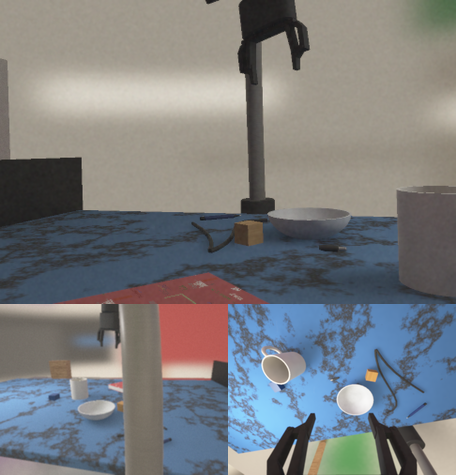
[request] Find the depth of the pen located at 417,409.
[a] 15.0 inches
[b] 25.5 inches
[reply] a
[request] please estimate depth for the mug located at 279,367
[a] 13.6 inches
[b] 8.6 inches
[c] 3.4 inches
[d] 5.4 inches
[reply] a
[request] From where this photo was taken, how far away is the cube located at 371,375?
[a] 8.4 inches
[b] 18.5 inches
[c] 5.7 inches
[d] 12.5 inches
[reply] d
[request] How far is the spot at pixel 350,402 from where the picture was taken?
[a] 16.1 inches
[b] 33.3 inches
[reply] a
[request] I want the one farther from the camera, the spot at pixel 293,375 or the plug located at 335,379.
[a] the plug located at 335,379
[b] the spot at pixel 293,375
[reply] a
[request] Which sits closer to the camera, the spot at pixel 237,332 or the spot at pixel 229,409, in this frame?
[a] the spot at pixel 229,409
[b] the spot at pixel 237,332
[reply] b
